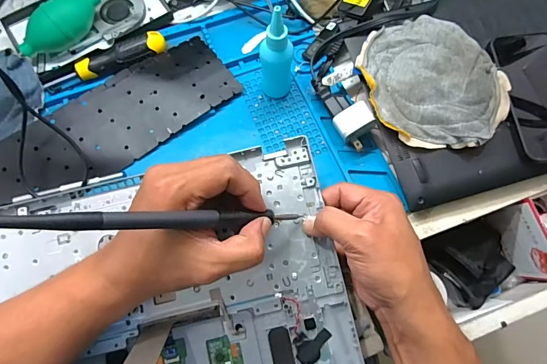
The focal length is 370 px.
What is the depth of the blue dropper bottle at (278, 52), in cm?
39.3
